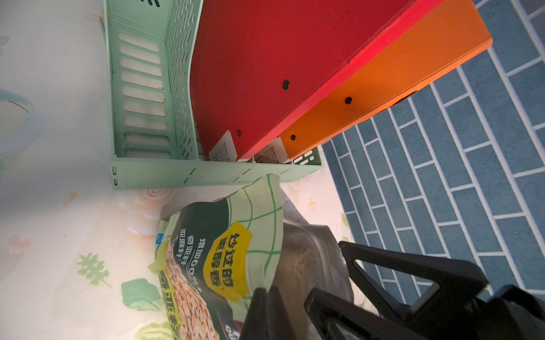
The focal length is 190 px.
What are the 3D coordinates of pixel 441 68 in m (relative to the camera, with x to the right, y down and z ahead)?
(0.169, -0.103, 0.184)

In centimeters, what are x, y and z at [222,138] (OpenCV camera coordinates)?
(-6.4, -6.0, 27.9)

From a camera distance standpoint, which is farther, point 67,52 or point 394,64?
point 67,52

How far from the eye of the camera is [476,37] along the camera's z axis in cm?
16.7

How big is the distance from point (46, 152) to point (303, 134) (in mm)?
323

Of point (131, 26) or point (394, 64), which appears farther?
point (131, 26)

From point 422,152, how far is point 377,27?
425 millimetres

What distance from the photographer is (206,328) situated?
12.9cm

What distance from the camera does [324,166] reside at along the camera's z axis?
1.777 feet

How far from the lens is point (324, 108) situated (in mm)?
263

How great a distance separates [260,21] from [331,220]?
42.7cm

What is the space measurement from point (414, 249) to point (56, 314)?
2.113ft

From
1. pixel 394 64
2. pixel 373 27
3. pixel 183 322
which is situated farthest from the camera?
pixel 394 64

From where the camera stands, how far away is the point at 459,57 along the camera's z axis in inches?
6.91

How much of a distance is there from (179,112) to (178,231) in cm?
19.6

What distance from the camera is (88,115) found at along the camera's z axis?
25.7 centimetres

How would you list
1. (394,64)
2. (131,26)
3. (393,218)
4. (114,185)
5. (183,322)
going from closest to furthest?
(183,322), (394,64), (114,185), (131,26), (393,218)

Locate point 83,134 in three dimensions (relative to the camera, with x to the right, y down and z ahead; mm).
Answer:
(-238, -59, 248)

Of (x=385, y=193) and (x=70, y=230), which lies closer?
(x=70, y=230)

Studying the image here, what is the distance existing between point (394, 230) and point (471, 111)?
28.7 cm

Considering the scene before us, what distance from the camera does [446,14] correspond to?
0.176 m

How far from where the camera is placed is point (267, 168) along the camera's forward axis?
30.9 centimetres

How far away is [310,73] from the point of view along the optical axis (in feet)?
0.520
